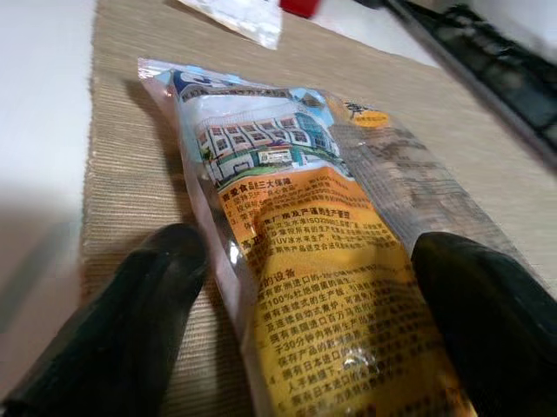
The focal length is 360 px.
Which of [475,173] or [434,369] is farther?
[475,173]

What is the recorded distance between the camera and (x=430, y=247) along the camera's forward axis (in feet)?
0.303

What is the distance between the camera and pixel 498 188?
8.54 inches

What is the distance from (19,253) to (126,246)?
25 millimetres

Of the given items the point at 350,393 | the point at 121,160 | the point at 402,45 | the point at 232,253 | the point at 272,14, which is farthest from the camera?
the point at 402,45

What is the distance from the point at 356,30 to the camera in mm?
308

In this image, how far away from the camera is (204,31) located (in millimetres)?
195

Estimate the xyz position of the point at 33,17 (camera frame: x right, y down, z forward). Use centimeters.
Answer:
(-10.6, -8.2, 15.1)

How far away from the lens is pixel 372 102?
0.736 ft

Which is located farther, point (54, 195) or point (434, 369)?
point (54, 195)

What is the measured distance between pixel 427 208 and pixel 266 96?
7.9cm

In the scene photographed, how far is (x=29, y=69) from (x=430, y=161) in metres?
0.184

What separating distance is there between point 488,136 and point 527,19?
190mm

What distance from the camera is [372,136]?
17.3cm

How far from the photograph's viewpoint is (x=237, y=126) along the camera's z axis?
0.120m

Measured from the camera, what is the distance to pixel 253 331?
3.04 inches

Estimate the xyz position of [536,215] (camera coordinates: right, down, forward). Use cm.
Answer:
(15.6, 0.4, 21.3)

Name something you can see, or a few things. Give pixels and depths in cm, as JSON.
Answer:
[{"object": "yellow label", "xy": [339, 287], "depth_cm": 8.3}]
